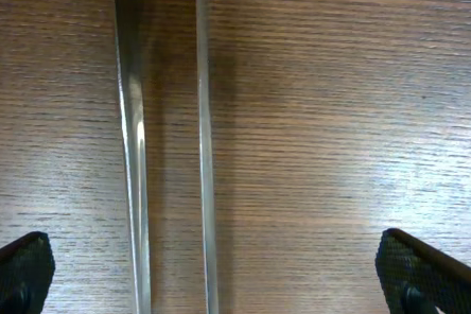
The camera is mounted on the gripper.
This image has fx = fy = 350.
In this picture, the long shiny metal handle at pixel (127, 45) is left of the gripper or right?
left
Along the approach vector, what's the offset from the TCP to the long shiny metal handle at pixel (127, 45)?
3.4 centimetres
